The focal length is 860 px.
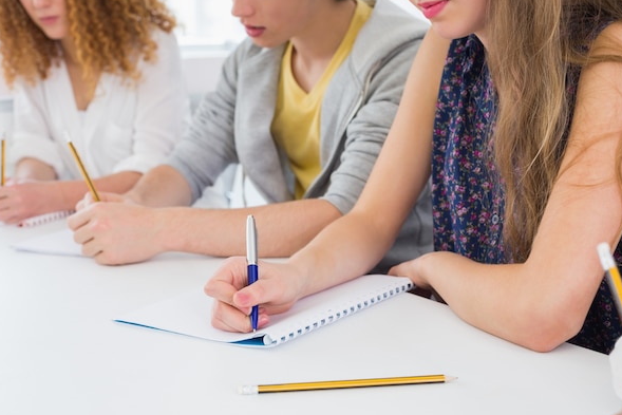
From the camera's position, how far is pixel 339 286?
1.19m

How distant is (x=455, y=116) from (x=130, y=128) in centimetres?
104

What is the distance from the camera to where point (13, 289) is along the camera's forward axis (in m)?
1.22

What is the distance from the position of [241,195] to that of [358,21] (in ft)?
2.54

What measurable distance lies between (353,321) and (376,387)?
192mm

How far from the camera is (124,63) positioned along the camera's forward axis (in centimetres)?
206

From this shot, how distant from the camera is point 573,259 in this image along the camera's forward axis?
0.93 metres

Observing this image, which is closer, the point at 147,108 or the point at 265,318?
the point at 265,318

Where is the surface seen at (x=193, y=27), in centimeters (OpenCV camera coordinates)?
(-43, -66, 315)

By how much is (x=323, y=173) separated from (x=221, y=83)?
40 centimetres

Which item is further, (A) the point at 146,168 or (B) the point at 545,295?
(A) the point at 146,168

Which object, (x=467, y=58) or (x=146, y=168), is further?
(x=146, y=168)

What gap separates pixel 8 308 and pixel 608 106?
31.4 inches

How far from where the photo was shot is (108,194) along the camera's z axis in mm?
1550

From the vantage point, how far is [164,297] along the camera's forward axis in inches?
46.1

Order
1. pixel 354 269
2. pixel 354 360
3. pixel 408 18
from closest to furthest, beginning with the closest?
pixel 354 360 → pixel 354 269 → pixel 408 18

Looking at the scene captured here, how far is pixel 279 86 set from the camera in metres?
1.82

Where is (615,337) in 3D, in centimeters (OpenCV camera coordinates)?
(41, 17, 115)

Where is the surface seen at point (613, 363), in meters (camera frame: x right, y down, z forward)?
(0.28, 0.15, 0.80)

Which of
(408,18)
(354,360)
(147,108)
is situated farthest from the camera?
(147,108)

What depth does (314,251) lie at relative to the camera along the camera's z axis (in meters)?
1.19

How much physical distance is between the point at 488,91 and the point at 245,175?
86 centimetres

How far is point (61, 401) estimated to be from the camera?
854 mm
